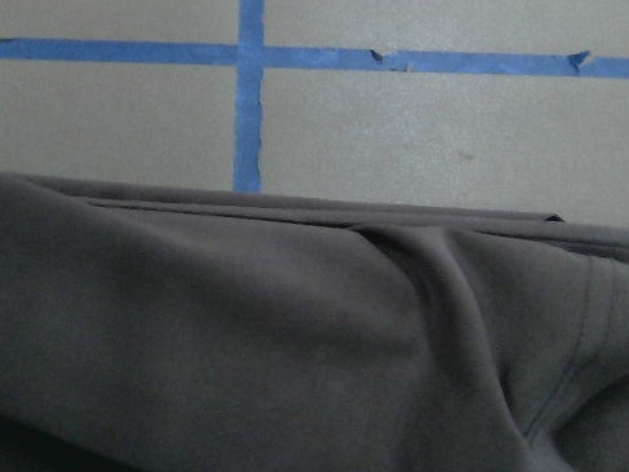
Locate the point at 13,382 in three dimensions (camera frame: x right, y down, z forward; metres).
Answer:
(-0.083, 0.040, 0.162)

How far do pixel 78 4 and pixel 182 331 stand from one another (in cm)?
14.3

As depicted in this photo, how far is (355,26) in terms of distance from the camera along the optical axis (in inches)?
9.37

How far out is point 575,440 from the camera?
186 millimetres

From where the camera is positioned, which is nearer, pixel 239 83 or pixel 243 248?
pixel 243 248

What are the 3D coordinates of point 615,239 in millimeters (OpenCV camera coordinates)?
(101, 1, 205)

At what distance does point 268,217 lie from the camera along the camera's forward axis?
193 millimetres

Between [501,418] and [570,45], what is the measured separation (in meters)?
0.156

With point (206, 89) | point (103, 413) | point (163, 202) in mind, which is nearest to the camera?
point (103, 413)

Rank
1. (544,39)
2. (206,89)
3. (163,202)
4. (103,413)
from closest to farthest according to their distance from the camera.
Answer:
(103,413)
(163,202)
(206,89)
(544,39)

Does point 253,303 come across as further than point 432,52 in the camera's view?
No

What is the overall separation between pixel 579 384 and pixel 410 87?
4.69 inches

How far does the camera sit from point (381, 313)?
0.583 ft

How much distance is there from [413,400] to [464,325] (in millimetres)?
26

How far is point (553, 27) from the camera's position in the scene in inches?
9.72

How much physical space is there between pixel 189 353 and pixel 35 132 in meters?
0.100

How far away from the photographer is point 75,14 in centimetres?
22.7

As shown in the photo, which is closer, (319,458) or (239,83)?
(319,458)

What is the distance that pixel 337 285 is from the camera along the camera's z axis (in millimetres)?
179

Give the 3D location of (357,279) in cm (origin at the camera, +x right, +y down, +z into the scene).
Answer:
(1.3, 1.3, 18.1)

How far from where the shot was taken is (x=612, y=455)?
18.4cm

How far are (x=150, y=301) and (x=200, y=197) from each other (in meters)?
0.042

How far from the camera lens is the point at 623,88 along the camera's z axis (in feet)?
0.782
